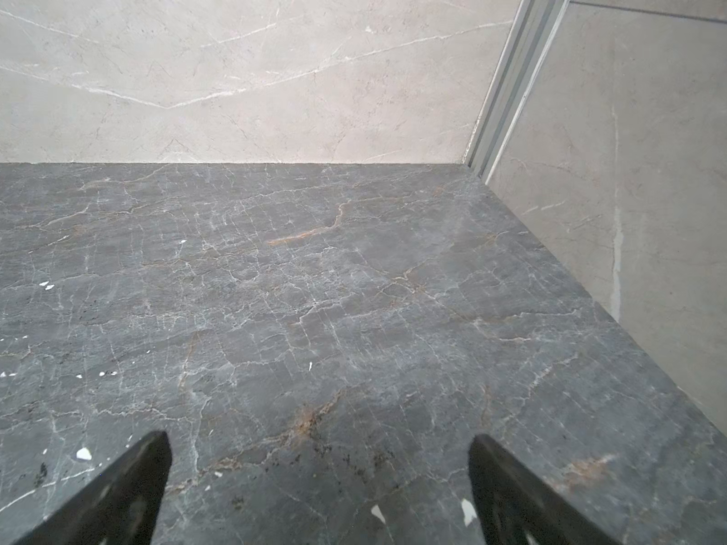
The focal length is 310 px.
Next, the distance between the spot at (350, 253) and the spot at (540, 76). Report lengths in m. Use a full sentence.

In the real scene, the spot at (350, 253) and the spot at (540, 76) are separated by 0.326 metres, point to point.

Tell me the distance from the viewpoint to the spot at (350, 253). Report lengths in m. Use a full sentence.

The spot at (350, 253) sits 0.302 metres from the camera.

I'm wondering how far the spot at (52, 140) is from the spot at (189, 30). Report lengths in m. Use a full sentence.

The distance from the spot at (189, 30) to the spot at (52, 140) is 0.225 metres.

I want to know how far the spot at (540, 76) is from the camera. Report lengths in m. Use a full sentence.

Seen from the camera, the spot at (540, 76) lies at a depth of 0.408 metres.

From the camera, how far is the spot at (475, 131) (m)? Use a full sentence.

Looking through the camera, the spot at (475, 131) is about 0.476 metres away.

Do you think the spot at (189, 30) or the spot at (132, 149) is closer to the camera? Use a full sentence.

In this photo, of the spot at (189, 30) and the spot at (132, 149), the one closer to the camera is the spot at (189, 30).

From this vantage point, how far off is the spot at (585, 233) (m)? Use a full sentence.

Seen from the camera, the spot at (585, 233) lies at a depth of 0.362 metres.

